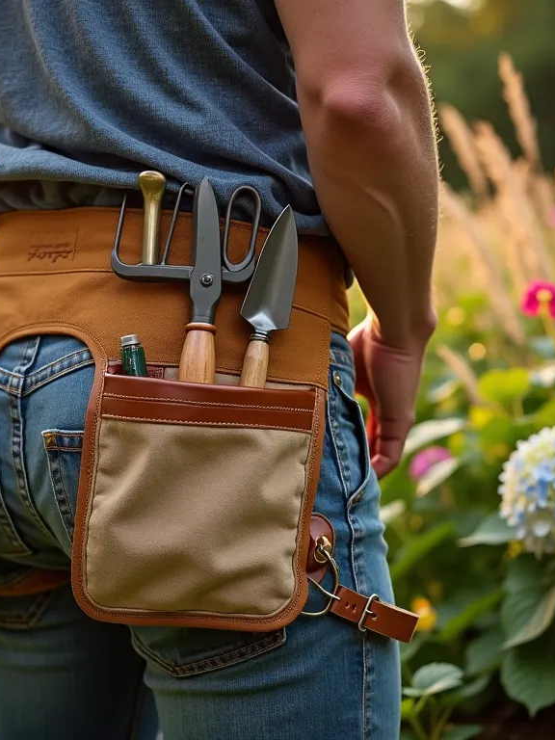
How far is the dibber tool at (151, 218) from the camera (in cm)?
103.8
